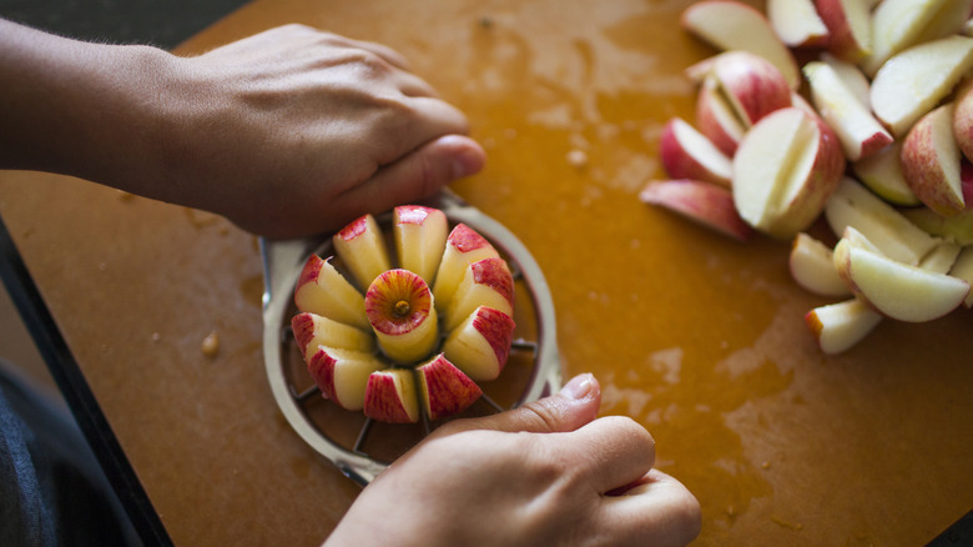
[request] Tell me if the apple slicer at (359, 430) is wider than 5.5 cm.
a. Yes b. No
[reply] a
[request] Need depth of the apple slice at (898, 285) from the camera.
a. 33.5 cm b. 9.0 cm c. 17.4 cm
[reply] a
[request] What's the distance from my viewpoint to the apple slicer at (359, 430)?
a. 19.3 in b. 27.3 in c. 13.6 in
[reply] c
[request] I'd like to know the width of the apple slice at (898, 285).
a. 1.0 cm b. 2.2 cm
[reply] b
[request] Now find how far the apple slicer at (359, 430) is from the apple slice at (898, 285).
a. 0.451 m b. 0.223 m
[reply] b
